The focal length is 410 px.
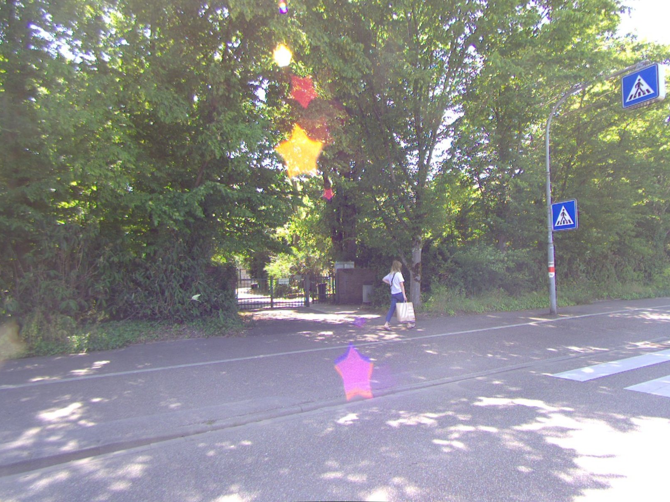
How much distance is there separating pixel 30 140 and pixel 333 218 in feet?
46.1

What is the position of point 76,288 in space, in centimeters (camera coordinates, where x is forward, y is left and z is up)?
(909, 561, -79)

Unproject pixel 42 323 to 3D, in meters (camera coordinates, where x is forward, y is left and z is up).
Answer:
(8.47, 5.91, -1.41)

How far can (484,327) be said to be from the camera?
964cm

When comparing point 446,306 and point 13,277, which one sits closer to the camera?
point 13,277

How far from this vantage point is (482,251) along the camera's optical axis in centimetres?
1340

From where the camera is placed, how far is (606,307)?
42.0 feet

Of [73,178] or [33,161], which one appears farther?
[33,161]

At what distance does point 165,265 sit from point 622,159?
1748cm

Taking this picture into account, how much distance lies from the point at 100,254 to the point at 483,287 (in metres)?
11.4

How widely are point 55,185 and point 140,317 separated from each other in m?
3.28

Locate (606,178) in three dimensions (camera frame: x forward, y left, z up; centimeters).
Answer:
(2058, -1374, 352)

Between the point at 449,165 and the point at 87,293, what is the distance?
30.3 feet

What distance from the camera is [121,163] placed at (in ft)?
28.3

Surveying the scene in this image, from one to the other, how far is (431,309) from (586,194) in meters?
12.2

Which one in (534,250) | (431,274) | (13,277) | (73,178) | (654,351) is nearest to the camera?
(654,351)

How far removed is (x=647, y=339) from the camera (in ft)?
28.5

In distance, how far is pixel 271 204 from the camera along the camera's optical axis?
362 inches

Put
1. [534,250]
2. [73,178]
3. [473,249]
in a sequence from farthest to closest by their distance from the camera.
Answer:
[534,250], [473,249], [73,178]

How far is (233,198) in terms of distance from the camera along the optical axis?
27.4 ft

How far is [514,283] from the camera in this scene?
14184mm

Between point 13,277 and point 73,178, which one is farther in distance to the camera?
point 13,277

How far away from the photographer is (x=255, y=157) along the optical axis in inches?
342
